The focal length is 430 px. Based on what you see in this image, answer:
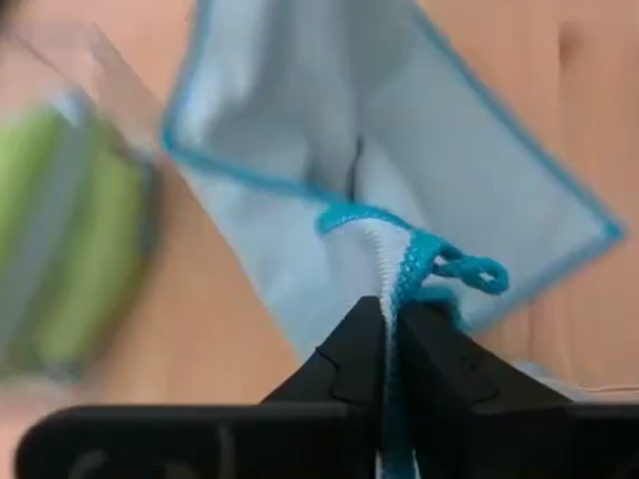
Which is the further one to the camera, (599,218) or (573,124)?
(573,124)

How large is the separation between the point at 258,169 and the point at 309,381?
17.2 centimetres

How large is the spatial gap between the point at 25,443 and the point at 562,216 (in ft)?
0.872

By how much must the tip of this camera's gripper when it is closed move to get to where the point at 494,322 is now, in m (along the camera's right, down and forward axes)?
(0.081, 0.027, 0.127)

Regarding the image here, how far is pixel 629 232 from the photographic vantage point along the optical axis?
0.227 metres

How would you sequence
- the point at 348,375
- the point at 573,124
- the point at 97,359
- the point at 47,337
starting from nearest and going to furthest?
the point at 348,375, the point at 573,124, the point at 47,337, the point at 97,359

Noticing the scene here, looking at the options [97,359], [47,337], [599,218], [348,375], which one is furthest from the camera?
[97,359]

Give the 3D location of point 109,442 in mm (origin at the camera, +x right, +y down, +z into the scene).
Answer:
(-17, 17, 37)

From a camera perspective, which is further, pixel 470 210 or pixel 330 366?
pixel 470 210

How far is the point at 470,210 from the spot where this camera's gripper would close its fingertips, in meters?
0.178

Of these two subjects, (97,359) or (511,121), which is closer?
(511,121)

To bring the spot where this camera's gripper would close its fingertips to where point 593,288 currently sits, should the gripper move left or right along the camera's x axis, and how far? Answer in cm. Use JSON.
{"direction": "right", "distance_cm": 13.1}

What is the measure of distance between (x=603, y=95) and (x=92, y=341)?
393 mm

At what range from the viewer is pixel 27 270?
11.23 inches

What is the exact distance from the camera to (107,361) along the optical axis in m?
0.321

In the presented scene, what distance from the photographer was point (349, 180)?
25.9 cm

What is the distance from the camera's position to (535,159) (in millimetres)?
260

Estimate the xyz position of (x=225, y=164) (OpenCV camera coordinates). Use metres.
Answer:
(-0.046, -0.037, 0.219)

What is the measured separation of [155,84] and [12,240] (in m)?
0.205

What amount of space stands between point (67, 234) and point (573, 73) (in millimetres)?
358

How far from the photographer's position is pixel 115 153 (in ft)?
1.098

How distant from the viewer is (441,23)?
325 millimetres

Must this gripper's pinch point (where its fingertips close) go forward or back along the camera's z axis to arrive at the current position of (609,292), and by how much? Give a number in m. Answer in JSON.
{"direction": "forward", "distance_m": 0.112}

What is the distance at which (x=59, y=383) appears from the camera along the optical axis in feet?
1.042

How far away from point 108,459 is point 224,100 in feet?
0.648

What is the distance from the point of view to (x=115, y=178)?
32.0cm

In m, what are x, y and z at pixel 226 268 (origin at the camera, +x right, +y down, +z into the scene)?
(-0.066, 0.021, 0.314)
